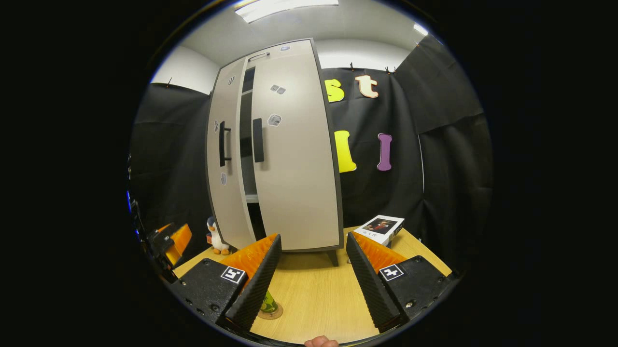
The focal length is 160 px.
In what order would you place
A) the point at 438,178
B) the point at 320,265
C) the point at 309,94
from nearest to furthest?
the point at 309,94
the point at 320,265
the point at 438,178

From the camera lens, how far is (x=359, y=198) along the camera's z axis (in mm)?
1039

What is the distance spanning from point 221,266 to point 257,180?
37.6 cm

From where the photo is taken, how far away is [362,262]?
0.090m

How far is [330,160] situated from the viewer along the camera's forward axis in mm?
424

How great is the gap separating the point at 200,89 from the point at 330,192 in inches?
73.93

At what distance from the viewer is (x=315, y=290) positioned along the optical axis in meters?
0.377

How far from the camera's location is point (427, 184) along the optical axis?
1.031 meters

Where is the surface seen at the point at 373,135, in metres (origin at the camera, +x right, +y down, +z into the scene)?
(0.456, -0.335, 0.978)

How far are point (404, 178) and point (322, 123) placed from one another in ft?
3.302

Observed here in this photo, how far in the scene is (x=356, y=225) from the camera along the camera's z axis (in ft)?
3.529

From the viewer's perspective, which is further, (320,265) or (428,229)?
(428,229)

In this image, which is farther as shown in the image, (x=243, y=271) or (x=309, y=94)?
(x=309, y=94)

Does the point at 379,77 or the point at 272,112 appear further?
the point at 379,77

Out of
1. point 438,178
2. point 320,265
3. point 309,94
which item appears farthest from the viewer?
point 438,178

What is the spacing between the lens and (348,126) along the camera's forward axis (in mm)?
953

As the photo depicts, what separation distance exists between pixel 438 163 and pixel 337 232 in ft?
3.564

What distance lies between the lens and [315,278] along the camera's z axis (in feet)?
1.486

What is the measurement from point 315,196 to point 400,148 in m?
1.000

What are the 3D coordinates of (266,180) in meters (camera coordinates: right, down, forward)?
(-0.125, 0.011, 0.426)

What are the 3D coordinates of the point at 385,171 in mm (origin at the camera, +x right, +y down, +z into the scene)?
(570, -42, 1047)

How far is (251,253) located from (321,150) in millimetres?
363

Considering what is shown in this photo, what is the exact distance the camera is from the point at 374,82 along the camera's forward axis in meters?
0.973
